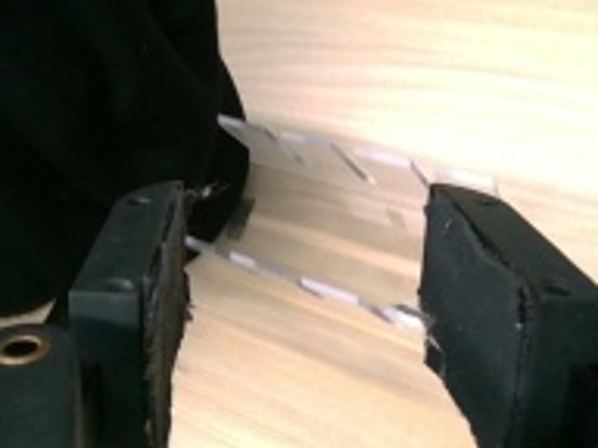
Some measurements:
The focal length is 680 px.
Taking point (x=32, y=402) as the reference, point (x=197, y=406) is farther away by 32 centimetres.
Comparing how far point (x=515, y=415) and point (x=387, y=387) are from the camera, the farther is point (x=387, y=387).
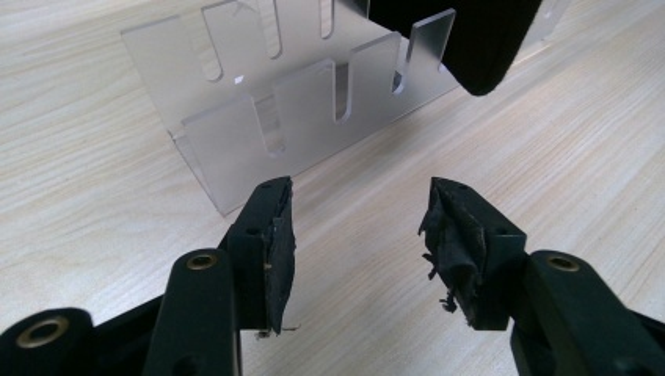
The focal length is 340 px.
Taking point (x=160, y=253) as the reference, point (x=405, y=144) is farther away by 5 centimetres.
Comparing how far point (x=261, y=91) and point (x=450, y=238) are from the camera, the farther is point (x=261, y=91).
